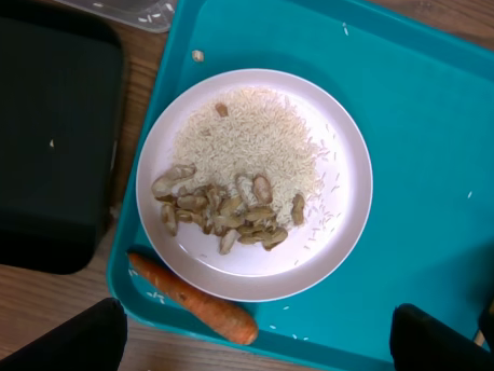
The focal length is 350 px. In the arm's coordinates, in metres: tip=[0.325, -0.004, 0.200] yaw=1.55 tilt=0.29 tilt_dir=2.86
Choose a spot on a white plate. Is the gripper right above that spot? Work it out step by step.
White plate: pixel (252, 274)
Spot straight below the gripper: (240, 195)
Error right in the image: about 0.012 m
Error up in the image: about -0.074 m
Image right, in the arm's axes = (cos(yaw), sin(yaw)) = (cos(1.55), sin(1.55)) = (0.021, 1.000)
Image up, in the arm's axes = (-sin(yaw), cos(yaw)) = (-1.000, 0.021)
Move = error right * image right + error up * image up = 0.012 * (0.021, 1.000) + (-0.074) * (-1.000, 0.021) = (0.074, 0.010) m
Goal = tip + move = (0.325, -0.004) + (0.074, 0.010) = (0.399, 0.006) m
Length of the move = sqrt(0.074^2 + 0.010^2) = 0.075 m
Lined up (within 0.02 m)? 0.075 >= 0.02, so no
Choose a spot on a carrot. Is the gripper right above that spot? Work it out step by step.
Carrot: pixel (219, 313)
Spot straight below the gripper: (240, 195)
Error right in the image: about -0.018 m
Error up in the image: about -0.099 m
Image right, in the arm's axes = (cos(yaw), sin(yaw)) = (cos(1.55), sin(1.55)) = (0.021, 1.000)
Image up, in the arm's axes = (-sin(yaw), cos(yaw)) = (-1.000, 0.021)
Move = error right * image right + error up * image up = -0.018 * (0.021, 1.000) + (-0.099) * (-1.000, 0.021) = (0.099, -0.020) m
Goal = tip + move = (0.325, -0.004) + (0.099, -0.020) = (0.424, -0.024) m
Length of the move = sqrt(0.099^2 + (-0.020)^2) = 0.101 m
Lined up (within 0.02 m)? 0.101 >= 0.02, so no
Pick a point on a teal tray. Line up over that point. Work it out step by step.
Teal tray: pixel (466, 118)
Spot straight below the gripper: (240, 195)
Error right in the image: about 0.193 m
Error up in the image: about 0.063 m
Image right, in the arm's axes = (cos(yaw), sin(yaw)) = (cos(1.55), sin(1.55)) = (0.021, 1.000)
Image up, in the arm's axes = (-sin(yaw), cos(yaw)) = (-1.000, 0.021)
Move = error right * image right + error up * image up = 0.193 * (0.021, 1.000) + 0.063 * (-1.000, 0.021) = (-0.059, 0.194) m
Goal = tip + move = (0.325, -0.004) + (-0.059, 0.194) = (0.266, 0.190) m
Length of the move = sqrt((-0.059)^2 + 0.194^2) = 0.203 m
Lined up already (within 0.02 m)? 0.203 >= 0.02, so no
